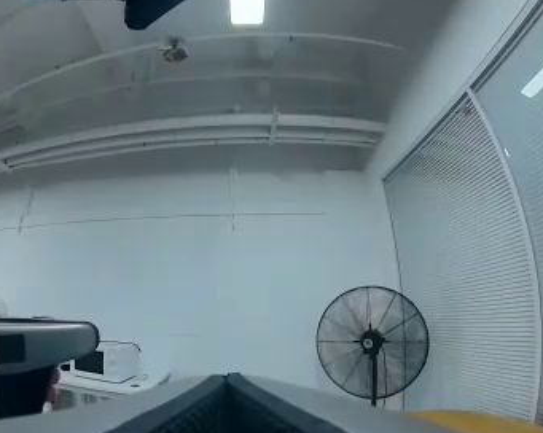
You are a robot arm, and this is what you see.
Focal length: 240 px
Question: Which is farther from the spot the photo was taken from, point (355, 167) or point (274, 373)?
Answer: point (355, 167)

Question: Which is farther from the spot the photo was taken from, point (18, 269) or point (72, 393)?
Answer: point (18, 269)

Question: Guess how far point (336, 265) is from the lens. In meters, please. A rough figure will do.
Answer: 2.2

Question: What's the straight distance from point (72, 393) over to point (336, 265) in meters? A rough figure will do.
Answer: 2.9

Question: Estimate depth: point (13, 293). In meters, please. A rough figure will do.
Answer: 1.7

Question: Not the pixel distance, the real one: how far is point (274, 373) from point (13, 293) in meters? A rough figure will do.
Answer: 3.0

